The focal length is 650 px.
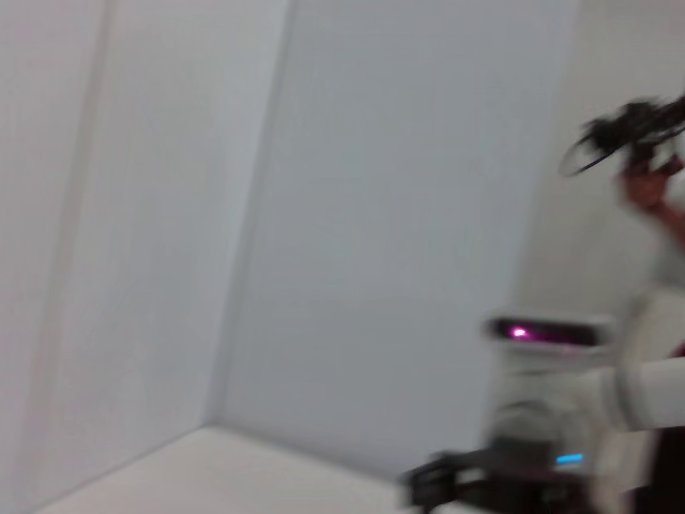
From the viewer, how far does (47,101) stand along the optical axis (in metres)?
0.543

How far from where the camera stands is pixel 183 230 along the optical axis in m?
0.823

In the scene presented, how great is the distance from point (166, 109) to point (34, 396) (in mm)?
326

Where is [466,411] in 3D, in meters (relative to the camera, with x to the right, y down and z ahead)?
(0.181, 0.211, 0.910)

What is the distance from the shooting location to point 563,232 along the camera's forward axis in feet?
5.905

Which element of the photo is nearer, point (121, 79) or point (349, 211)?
point (121, 79)

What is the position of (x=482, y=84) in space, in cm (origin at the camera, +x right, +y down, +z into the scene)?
(20.4, -24.6, 91.4)

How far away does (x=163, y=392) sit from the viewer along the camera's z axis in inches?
34.28

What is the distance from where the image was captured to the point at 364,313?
945 millimetres

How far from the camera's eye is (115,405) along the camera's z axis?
75.2cm

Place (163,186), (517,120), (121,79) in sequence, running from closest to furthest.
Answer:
(121,79), (163,186), (517,120)

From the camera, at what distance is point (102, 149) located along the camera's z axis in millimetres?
626

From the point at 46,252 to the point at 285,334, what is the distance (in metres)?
0.442

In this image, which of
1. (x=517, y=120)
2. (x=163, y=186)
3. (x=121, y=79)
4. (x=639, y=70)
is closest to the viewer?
(x=121, y=79)

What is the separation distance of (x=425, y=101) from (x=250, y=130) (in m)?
0.256

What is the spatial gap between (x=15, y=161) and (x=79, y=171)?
0.078m

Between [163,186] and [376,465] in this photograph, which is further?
[376,465]

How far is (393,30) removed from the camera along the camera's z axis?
3.081 ft

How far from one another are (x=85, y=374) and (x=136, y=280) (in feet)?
0.385

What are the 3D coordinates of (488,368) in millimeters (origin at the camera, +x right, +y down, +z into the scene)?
(213, 151, 913)

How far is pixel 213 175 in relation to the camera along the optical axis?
87.5 cm

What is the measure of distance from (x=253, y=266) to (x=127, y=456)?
31.9 centimetres

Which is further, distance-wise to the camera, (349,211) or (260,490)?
(349,211)
